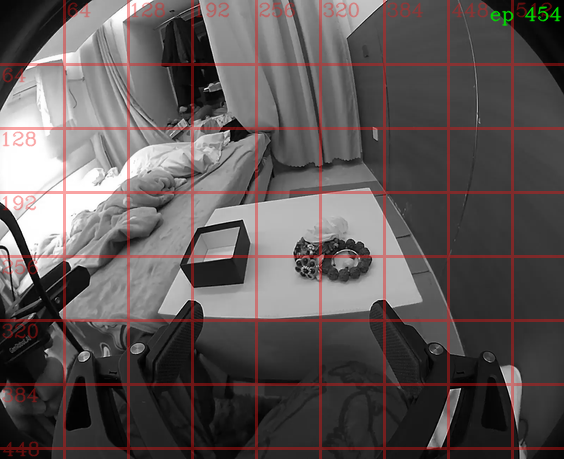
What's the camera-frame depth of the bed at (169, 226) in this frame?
About 0.593 metres from the camera.
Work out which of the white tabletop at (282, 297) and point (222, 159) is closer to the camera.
The nearer one is the white tabletop at (282, 297).
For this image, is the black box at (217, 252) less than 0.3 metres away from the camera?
No.
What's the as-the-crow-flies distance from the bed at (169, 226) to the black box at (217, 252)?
About 0.265 metres apart.
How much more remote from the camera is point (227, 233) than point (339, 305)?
Point (227, 233) is 0.147 metres farther back.
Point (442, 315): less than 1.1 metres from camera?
Yes.
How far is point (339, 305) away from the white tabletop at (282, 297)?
About 0.088 metres.
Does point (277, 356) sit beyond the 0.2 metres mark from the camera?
Yes.
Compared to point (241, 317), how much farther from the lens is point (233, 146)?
My estimate is 0.984 metres.
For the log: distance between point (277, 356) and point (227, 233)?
approx 0.268 metres
